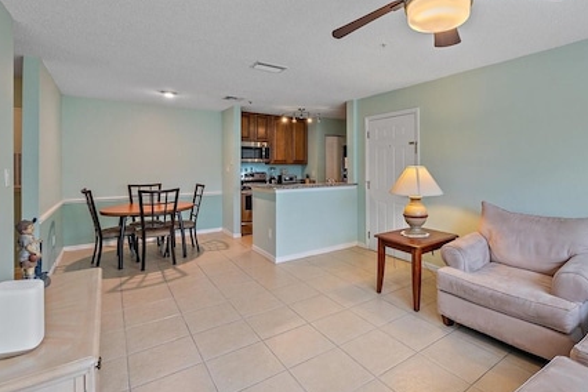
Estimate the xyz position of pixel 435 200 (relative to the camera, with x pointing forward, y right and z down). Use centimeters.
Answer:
(358, 177, 5)

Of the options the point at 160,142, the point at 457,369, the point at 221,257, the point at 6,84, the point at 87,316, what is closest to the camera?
the point at 87,316

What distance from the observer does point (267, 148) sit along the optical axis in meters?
6.71

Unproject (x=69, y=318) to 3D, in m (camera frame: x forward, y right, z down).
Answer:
(1.63, -0.93, 0.51)

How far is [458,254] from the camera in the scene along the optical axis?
2.38m

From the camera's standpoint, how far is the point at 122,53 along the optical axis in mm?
3118

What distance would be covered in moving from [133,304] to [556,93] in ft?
14.4

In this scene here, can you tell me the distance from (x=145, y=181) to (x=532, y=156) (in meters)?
5.81

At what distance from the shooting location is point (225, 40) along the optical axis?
8.68 ft

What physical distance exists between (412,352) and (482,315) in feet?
1.90

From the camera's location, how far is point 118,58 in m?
3.29

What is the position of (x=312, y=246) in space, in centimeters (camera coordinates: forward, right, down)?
(462, 34, 70)

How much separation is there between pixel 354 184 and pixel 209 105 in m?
2.93

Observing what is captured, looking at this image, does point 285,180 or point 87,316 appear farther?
point 285,180

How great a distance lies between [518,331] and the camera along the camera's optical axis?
1939 millimetres

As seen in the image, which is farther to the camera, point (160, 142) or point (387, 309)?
point (160, 142)

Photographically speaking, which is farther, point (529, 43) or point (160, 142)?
point (160, 142)

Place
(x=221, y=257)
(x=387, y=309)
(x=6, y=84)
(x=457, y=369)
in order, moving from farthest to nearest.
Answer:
(x=221, y=257) → (x=387, y=309) → (x=6, y=84) → (x=457, y=369)

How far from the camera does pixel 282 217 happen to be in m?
4.35

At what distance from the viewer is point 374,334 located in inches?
96.7

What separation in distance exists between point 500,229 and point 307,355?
192 cm

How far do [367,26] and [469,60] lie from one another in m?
1.33

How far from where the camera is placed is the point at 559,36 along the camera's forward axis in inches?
80.6
